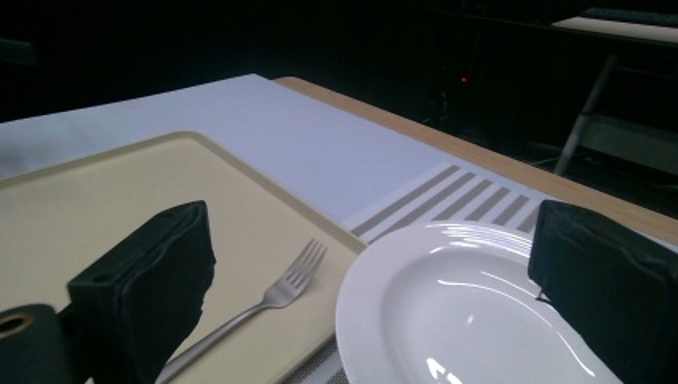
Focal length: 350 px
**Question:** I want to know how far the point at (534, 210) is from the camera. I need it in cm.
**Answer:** Approximately 38.2 cm.

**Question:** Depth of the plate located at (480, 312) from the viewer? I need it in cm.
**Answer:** 26.0 cm or so.

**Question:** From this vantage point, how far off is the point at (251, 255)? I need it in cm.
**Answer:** Estimated at 31.0 cm.

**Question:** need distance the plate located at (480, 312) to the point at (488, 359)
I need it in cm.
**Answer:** 3.7 cm or so.

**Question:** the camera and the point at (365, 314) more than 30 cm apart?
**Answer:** no

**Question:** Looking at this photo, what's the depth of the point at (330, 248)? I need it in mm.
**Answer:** The depth is 319 mm.

